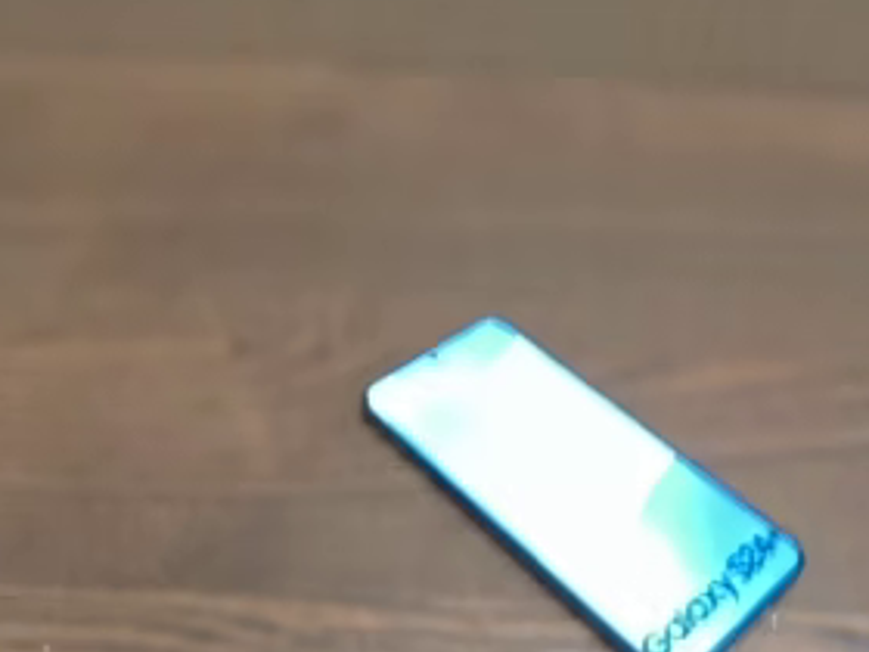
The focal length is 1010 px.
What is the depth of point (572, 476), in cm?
36.3
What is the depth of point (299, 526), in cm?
35.1
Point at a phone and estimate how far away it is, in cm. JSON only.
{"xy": [640, 538], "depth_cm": 34.3}
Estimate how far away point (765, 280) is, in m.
0.474
